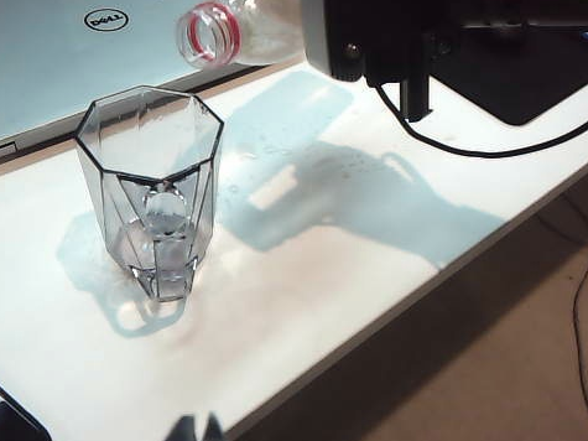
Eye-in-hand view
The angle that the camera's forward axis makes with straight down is 42 degrees.
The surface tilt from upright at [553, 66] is 90 degrees.
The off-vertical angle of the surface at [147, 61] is 90 degrees.
